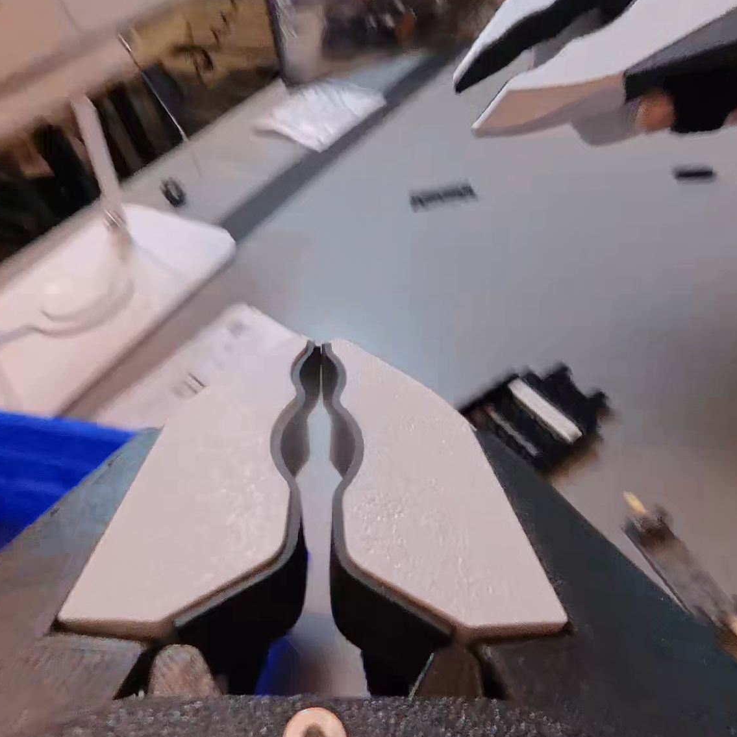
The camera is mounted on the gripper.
Depth-wise, pixel <43, 554> or pixel <162, 441>: which comes first? -> Pixel <43, 554>
what's the real distance pixel <196, 91> to pixel <628, 503>
(Unit: centimetres) -> 283.4 cm
Please determine how far apart pixel <208, 86> and pixel <43, 554> are. (Unit: centimetres) -> 292.3 cm
For my depth test, please say which of pixel <260, 442> and pixel <196, 91> is the farther object. -> Pixel <196, 91>
camera to pixel <258, 548> distance pls
(Unit: centimetres) -> 7.0 cm
Which is closer to where the photo was taken from, pixel <628, 503> or pixel <208, 86>? -> Pixel <628, 503>
Not the pixel distance, the real one: how far is pixel <258, 548> from pixel <162, 441>? (Unit: centimetres) -> 2.9 cm
